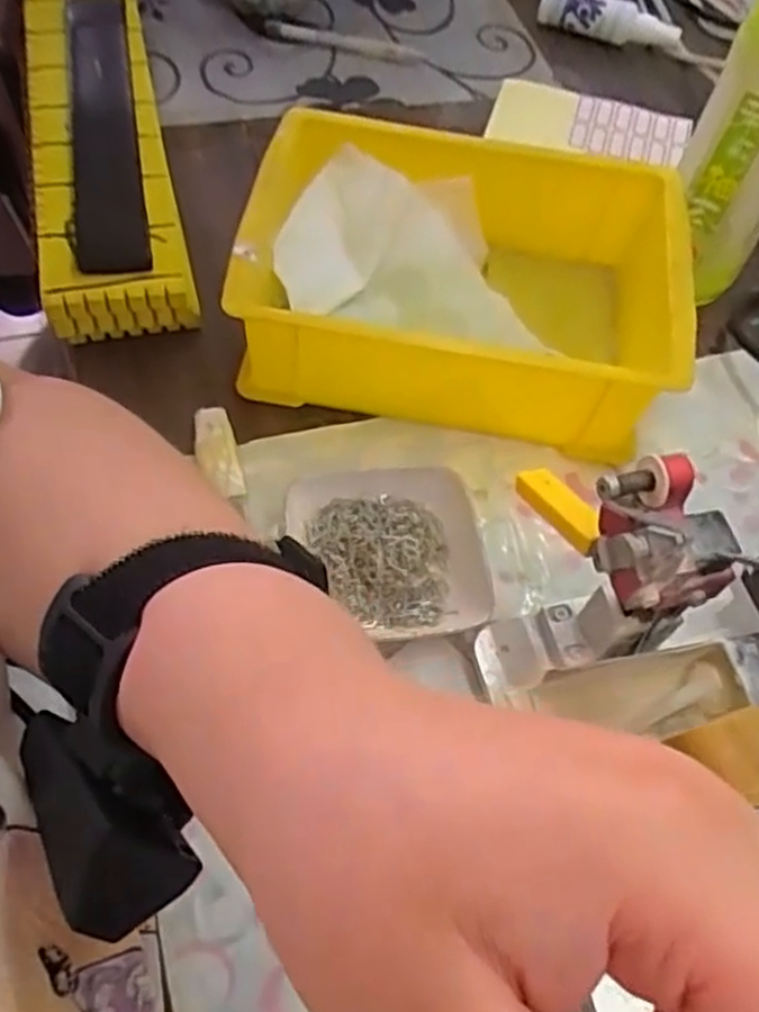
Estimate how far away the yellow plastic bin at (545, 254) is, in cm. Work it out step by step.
Endpoints: (230, 251), (697, 334)
True size ≈ 28.5 cm
Size in the image = √((697 - 230)² + (334 - 251)²) = 474 px
Focal length ≈ 820 px
Distance = focal length · true size / size in the image = 820 · 28.5 / 474 = 49.3 cm
